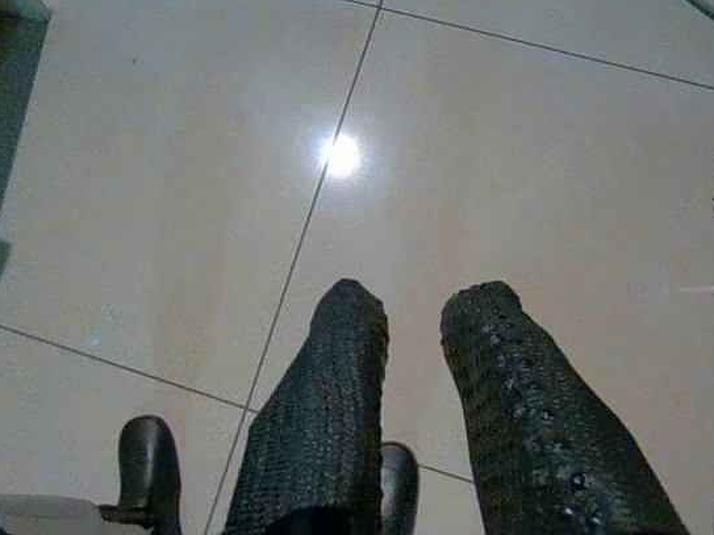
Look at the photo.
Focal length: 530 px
how far point (595, 308) from point (514, 228)
I need it in centimeters. 14.0cm
So how far away from us is point (366, 188) in this picture, in centimeters? 70.4cm
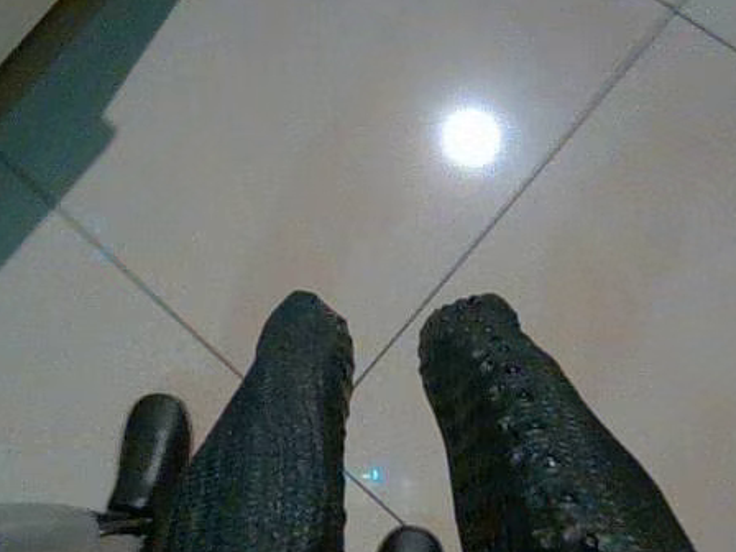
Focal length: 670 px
how far point (699, 339) from point (2, 429)
I need it in centimeters. 70.1cm
So how far away from us is point (485, 40) in this picture, in centimeters? 72.1cm
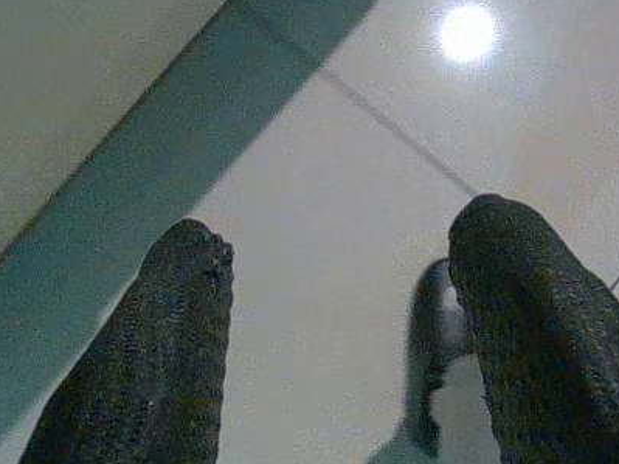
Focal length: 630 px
how far point (348, 27) from point (207, 33)
I need it in centimeters. 15.1cm
So how far away from us is point (179, 368) in this picture, in centimeters? 6.9cm
